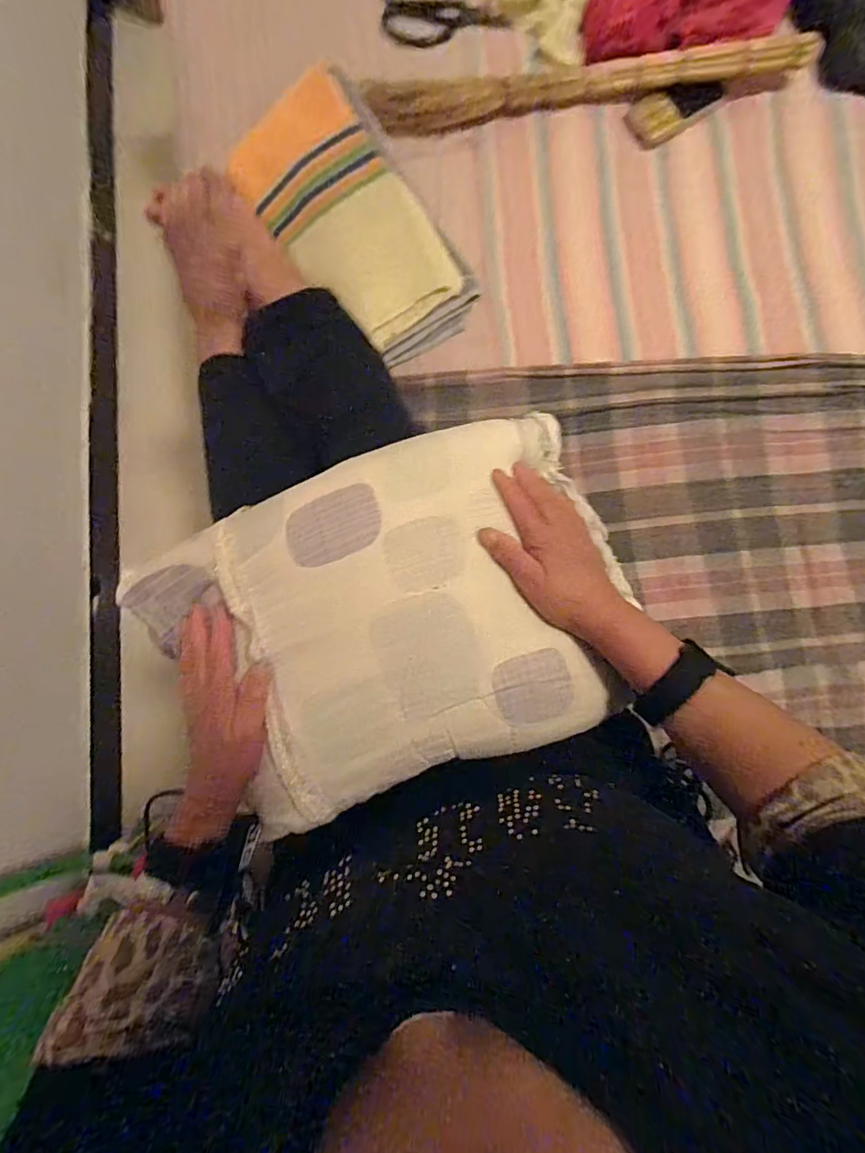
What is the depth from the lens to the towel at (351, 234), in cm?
60.6
